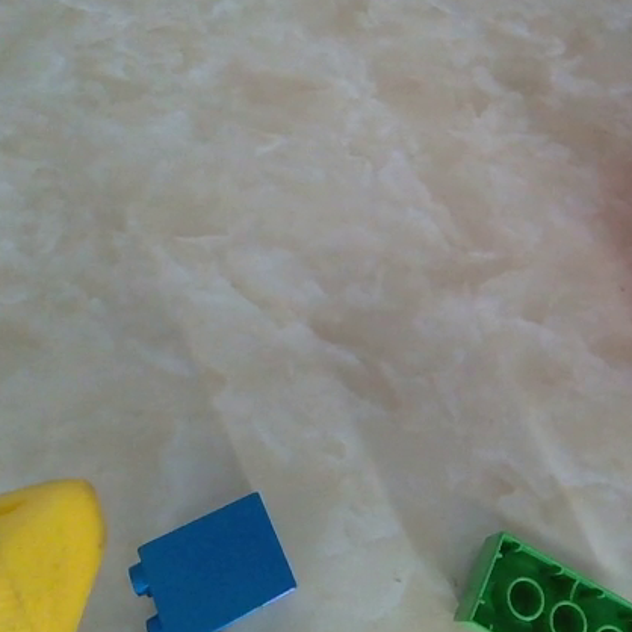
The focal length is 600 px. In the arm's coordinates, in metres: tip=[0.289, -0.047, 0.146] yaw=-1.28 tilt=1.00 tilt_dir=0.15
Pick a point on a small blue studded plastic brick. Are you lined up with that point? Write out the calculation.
Small blue studded plastic brick: at (215, 576)
Where the gripper would land if it went straight down: (314, 582)
Error right in the image ≈ -0.033 m
Error up in the image ≈ -0.002 m
Image right, in the arm's axes = (cos(yaw), sin(yaw)) = (cos(-1.28), sin(-1.28)) = (0.287, -0.958)
Image up, in the arm's axes = (-sin(yaw), cos(yaw)) = (0.958, 0.287)
Move = error right * image right + error up * image up = -0.033 * (0.287, -0.958) + (-0.002) * (0.958, 0.287) = (-0.011, 0.031) m
New position = tip + move = (0.289, -0.047) + (-0.011, 0.031) = (0.278, -0.016) m
Length of the move = sqrt((-0.011)^2 + 0.031^2) = 0.033 m
Lined up (within 0.02 m)? 0.033 >= 0.02, so no
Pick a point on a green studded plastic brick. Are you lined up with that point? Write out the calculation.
Green studded plastic brick: at (563, 617)
Where the gripper would land if it went straight down: (314, 582)
Error right in the image ≈ 0.083 m
Error up in the image ≈ -0.011 m
Image right, in the arm's axes = (cos(yaw), sin(yaw)) = (cos(-1.28), sin(-1.28)) = (0.287, -0.958)
Image up, in the arm's axes = (-sin(yaw), cos(yaw)) = (0.958, 0.287)
Move = error right * image right + error up * image up = 0.083 * (0.287, -0.958) + (-0.011) * (0.958, 0.287) = (0.013, -0.083) m
New position = tip + move = (0.289, -0.047) + (0.013, -0.083) = (0.302, -0.130) m
Length of the move = sqrt(0.013^2 + (-0.083)^2) = 0.084 m
Lined up (within 0.02 m)? 0.084 >= 0.02, so no
